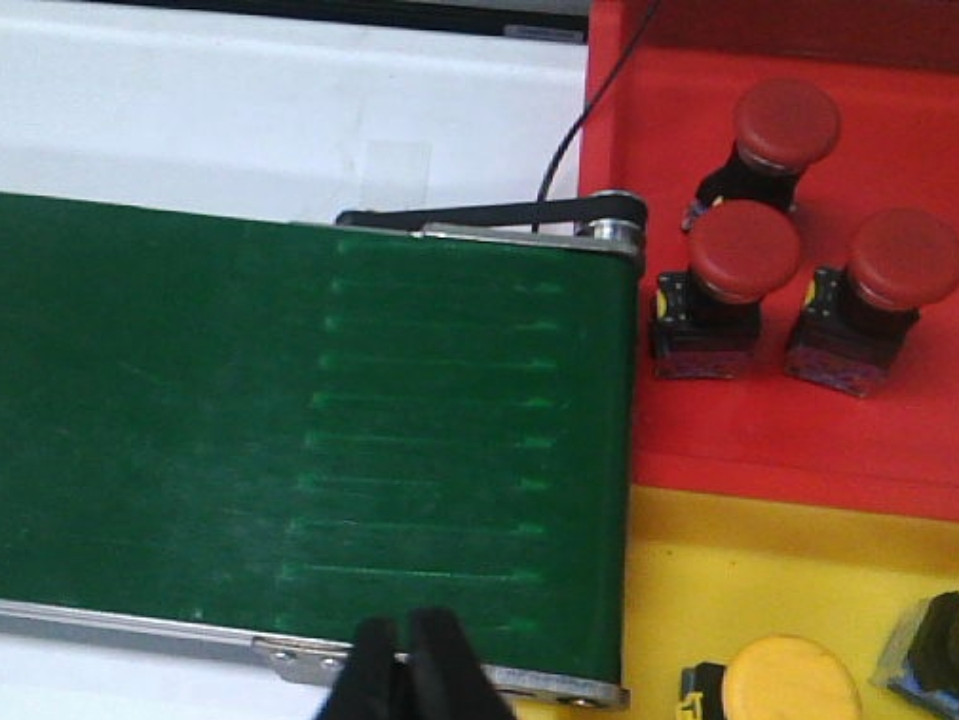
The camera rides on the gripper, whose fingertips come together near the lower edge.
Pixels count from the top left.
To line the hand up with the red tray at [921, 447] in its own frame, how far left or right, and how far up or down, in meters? You'd move 0.201 m right and 0.064 m down.
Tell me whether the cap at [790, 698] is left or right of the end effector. I'm going with right.
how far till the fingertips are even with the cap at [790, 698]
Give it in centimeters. It's 12.4 cm.
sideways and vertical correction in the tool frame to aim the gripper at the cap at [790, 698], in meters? Shift 0.106 m right and 0.091 m down.
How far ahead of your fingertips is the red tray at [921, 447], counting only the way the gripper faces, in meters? I'd say 0.249 m.
